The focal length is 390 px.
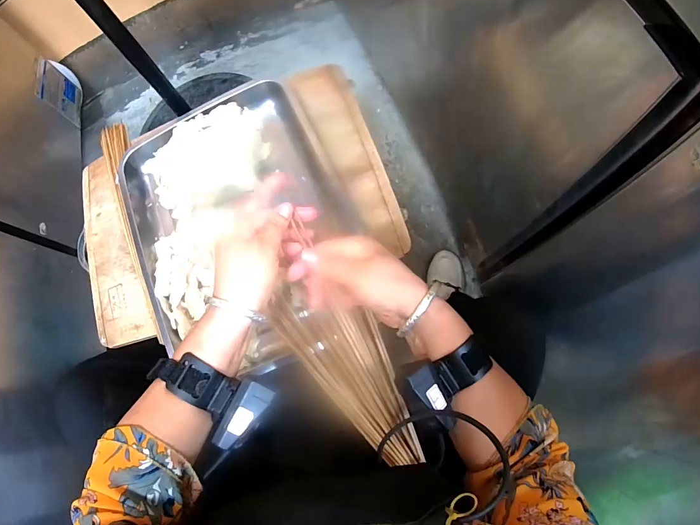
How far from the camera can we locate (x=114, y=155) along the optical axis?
0.534 m

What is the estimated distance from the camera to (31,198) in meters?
0.578

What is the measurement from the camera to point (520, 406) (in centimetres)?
31.8

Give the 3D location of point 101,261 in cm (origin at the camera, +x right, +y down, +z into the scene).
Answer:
(-39.4, -0.5, 52.7)

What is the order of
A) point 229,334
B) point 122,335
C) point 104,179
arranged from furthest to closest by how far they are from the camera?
point 104,179 > point 122,335 > point 229,334

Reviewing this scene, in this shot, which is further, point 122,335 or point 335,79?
point 335,79

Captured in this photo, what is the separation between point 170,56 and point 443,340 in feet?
3.730

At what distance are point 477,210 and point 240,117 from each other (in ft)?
1.275

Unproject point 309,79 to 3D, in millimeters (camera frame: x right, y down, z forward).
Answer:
(-60, -295, 571)

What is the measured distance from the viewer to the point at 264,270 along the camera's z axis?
0.316m

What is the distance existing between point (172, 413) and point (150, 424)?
21 millimetres

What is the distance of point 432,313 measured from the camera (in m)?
0.328

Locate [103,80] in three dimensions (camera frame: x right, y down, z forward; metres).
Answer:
(-0.731, -0.570, 0.909)

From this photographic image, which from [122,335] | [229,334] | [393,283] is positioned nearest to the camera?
[229,334]

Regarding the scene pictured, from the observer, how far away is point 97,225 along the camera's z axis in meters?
0.541

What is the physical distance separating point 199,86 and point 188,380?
96.7cm

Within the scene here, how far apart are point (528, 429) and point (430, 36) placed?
548 millimetres

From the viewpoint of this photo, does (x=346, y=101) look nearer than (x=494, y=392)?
No

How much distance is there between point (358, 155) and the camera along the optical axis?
53.0 cm

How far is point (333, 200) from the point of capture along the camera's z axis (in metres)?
0.518

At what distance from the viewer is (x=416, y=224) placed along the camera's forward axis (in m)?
0.894

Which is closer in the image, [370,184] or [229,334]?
[229,334]

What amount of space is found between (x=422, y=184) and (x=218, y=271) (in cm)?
69.7
